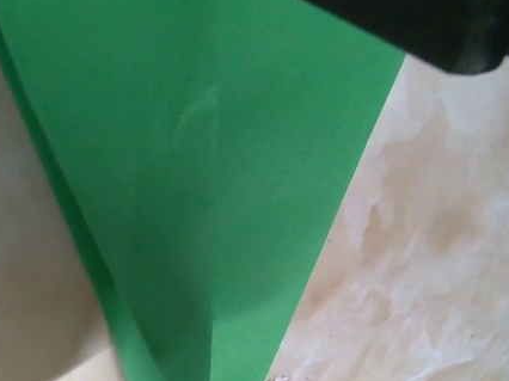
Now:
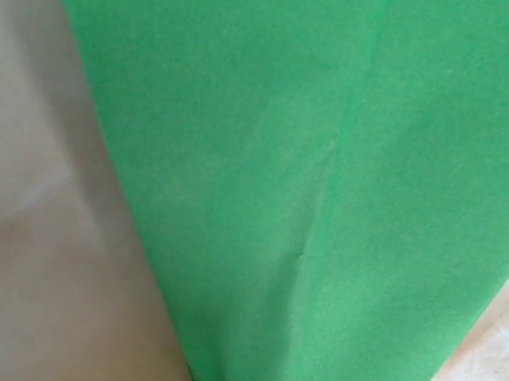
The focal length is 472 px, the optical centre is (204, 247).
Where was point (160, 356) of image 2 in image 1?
[53, 289]
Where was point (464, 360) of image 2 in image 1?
[323, 308]
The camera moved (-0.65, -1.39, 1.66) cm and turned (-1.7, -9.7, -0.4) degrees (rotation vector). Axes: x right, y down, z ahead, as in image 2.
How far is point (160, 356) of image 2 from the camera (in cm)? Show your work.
Match in image 1: (53, 289)
Lens distortion: small
With the camera's turn undone = (53, 289) rotated by (1.7, 9.7, 0.4) degrees = (137, 273)
Parallax in y = 273 - 356 = -83 px
Pixels from centre = 273 - 247 = 26 px
Depth = (focal length * move down - pixels from centre * move ahead) / parallax = (472 * (-1.39) - 26 * 1.66) / (-83) = (-656.08 - 43.16) / (-83) = -699.24 / (-83) = 8.4 cm
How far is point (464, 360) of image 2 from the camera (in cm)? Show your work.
Match in image 1: (323, 308)
Lens distortion: small
With the camera's turn undone = (323, 308) rotated by (1.7, 9.7, 0.4) degrees = (412, 298)
Parallax in y = 298 - 360 = -62 px
Pixels from centre = 298 - 247 = 51 px
Depth = (focal length * move down - pixels from centre * move ahead) / parallax = (472 * (-1.39) - 51 * 1.66) / (-62) = (-656.08 - 84.66) / (-62) = -740.74 / (-62) = 11.9 cm
